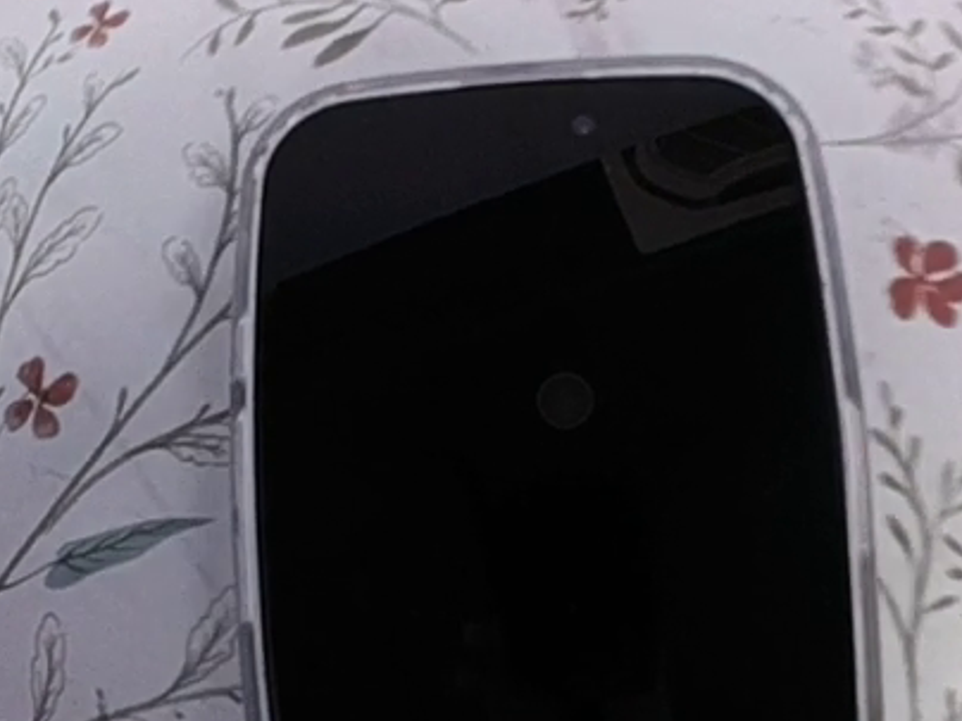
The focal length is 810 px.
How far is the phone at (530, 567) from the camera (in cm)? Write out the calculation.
True size ≈ 7.6 cm
Endpoints: (247, 575), (852, 558)
Size in pixels = sqrt((852 - 247)^2 + (575 - 558)^2) = 605 px
Distance = focal length * true size / size in pixels = 810 * 7.6 / 605 = 10.2 cm
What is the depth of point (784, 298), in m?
0.104
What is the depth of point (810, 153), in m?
0.114
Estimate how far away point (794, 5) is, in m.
0.129
